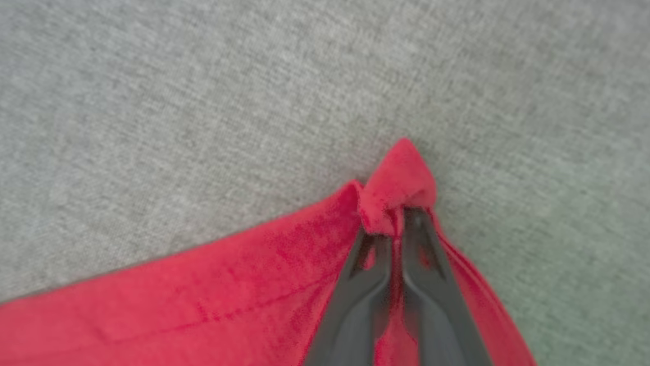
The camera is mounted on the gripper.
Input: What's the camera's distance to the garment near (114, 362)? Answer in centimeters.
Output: 10.8 cm
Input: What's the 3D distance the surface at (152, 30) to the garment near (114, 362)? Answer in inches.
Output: 3.2 in
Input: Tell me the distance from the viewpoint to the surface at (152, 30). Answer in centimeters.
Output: 9.5 cm
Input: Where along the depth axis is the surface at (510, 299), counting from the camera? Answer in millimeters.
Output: 91 mm
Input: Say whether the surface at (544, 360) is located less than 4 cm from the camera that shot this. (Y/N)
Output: N
